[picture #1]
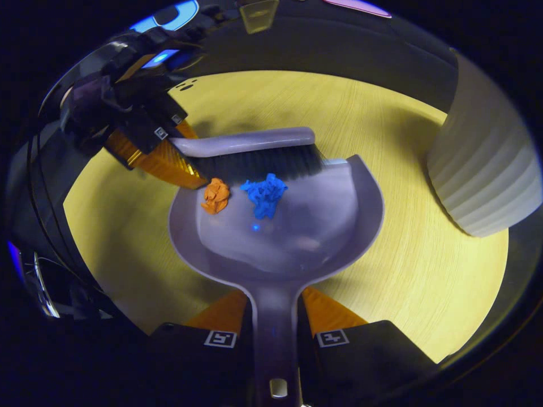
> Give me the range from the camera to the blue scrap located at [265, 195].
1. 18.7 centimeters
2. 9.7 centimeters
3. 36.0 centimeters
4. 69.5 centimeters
1.
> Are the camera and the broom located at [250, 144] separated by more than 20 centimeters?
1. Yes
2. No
2.
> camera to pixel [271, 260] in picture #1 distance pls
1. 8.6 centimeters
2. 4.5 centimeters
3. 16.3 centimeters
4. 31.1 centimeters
3.
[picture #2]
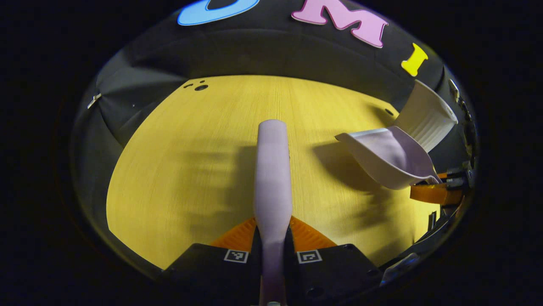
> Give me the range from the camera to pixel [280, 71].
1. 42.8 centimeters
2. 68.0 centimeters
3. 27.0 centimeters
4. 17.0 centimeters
1.
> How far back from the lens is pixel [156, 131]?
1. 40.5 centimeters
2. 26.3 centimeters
2.
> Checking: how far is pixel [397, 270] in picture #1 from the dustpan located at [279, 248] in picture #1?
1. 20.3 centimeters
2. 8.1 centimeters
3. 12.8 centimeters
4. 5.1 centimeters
3.
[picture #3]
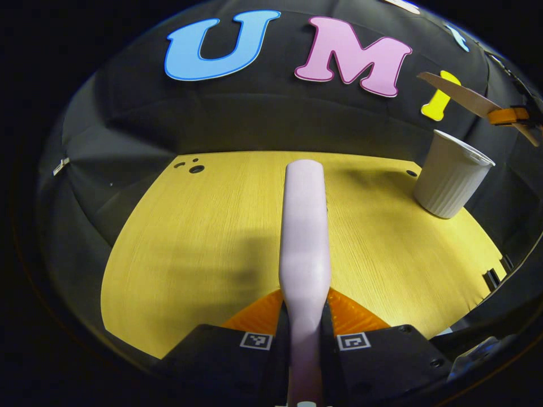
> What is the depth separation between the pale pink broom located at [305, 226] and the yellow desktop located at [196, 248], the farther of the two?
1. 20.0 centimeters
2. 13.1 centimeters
1.
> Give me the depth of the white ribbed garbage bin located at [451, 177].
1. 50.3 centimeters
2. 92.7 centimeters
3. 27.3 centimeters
3.
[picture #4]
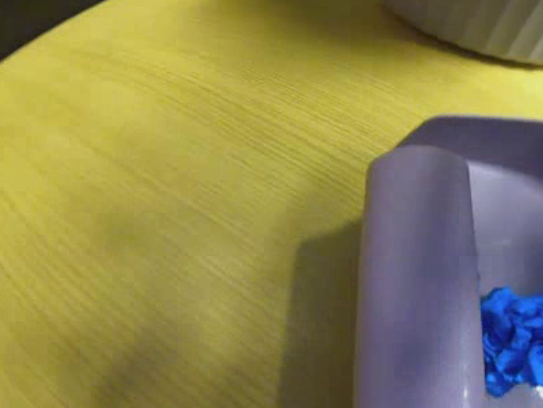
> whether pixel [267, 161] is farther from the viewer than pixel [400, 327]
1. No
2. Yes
2.
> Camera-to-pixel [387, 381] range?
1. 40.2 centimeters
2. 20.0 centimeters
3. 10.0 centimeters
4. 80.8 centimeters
3.
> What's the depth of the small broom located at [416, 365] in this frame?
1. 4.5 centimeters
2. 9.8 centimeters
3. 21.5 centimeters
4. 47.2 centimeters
2.
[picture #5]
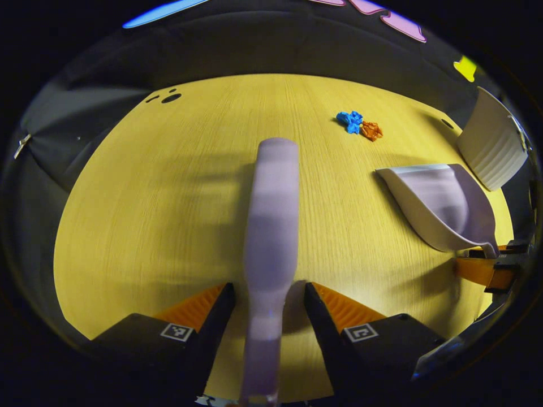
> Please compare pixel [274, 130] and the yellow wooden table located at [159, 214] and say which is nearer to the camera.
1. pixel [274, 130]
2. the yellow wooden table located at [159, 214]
2.
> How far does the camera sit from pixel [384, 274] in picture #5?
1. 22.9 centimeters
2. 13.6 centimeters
2.
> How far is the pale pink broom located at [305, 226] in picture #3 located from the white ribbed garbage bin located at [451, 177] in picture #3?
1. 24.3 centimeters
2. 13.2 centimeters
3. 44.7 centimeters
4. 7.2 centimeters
3.
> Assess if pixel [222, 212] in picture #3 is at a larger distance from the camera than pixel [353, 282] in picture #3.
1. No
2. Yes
2.
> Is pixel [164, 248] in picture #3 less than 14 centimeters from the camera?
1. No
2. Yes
1.
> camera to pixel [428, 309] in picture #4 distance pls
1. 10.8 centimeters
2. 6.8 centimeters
1.
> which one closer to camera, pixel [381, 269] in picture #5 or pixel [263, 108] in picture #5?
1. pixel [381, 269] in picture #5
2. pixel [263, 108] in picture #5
1.
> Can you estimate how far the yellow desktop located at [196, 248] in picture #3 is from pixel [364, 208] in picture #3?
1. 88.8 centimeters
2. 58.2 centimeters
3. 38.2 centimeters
3.
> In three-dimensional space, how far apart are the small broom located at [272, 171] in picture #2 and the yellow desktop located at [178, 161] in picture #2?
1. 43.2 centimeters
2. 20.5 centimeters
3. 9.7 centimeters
2.
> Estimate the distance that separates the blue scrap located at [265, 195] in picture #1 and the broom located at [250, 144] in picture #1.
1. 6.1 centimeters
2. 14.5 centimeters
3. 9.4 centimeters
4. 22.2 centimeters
1.
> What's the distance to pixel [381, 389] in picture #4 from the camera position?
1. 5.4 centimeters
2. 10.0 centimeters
2.
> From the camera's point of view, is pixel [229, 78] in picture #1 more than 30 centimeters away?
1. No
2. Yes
2.
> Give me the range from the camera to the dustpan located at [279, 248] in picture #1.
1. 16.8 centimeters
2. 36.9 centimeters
1.
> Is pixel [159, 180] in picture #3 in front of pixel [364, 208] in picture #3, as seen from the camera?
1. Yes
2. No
2.
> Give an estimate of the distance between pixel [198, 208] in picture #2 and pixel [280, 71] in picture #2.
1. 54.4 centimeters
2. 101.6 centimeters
1.
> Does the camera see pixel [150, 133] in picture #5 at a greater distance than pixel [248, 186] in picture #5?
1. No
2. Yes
2.
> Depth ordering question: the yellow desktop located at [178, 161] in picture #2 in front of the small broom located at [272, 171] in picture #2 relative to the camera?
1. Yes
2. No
2.
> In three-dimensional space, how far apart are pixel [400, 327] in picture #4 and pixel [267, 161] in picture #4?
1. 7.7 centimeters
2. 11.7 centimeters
2.
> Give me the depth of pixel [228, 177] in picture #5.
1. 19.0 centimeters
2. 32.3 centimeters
1.
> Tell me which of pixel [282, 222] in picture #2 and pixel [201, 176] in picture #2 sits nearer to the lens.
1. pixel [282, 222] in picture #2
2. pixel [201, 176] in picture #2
1.
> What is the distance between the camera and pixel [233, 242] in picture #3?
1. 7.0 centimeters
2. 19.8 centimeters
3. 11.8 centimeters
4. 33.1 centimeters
4.
